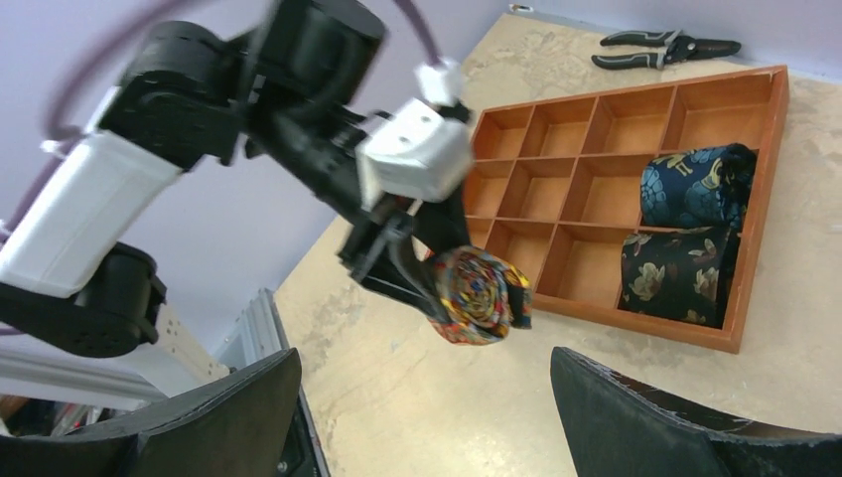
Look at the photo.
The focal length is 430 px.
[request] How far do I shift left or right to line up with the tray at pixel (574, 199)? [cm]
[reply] right: 17.2 centimetres
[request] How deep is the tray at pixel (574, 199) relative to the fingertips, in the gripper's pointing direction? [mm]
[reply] 311 millimetres
